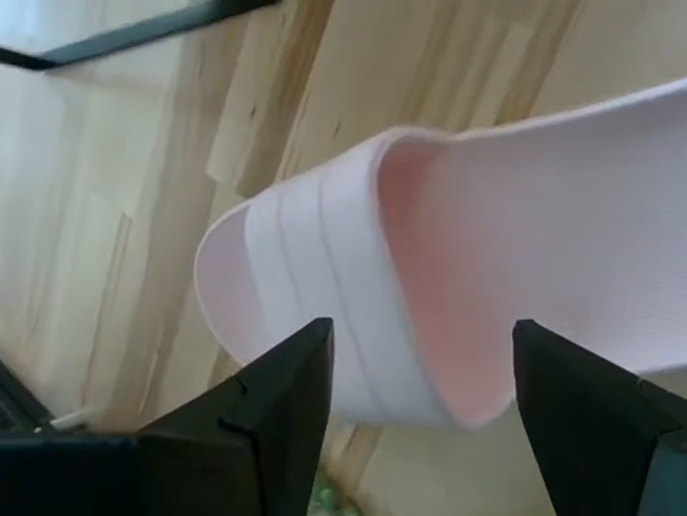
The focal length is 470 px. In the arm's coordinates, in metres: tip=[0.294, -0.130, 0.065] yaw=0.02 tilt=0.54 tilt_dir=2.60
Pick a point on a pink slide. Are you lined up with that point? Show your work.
Pink slide: pixel (629, 220)
Spot straight below the gripper: (484, 310)
Offset right in the image ~ 0.042 m
Offset up in the image ~ 0.029 m
Image right, in the arm's axes = (cos(yaw), sin(yaw)) = (cos(0.02), sin(0.02)) = (1.000, 0.020)
Image up, in the arm's axes = (-sin(yaw), cos(yaw)) = (-0.020, 1.000)
Move = offset right * image right + offset up * image up = 0.042 * (1.000, 0.020) + 0.029 * (-0.020, 1.000) = (0.041, 0.030) m
Target = tip + move = (0.294, -0.130) + (0.041, 0.030) = (0.335, -0.100) m
Distance to move = sqrt(0.041**2 + 0.030**2) = 0.051 m
Lined up (within 0.02 m)? 0.051 >= 0.02, so no
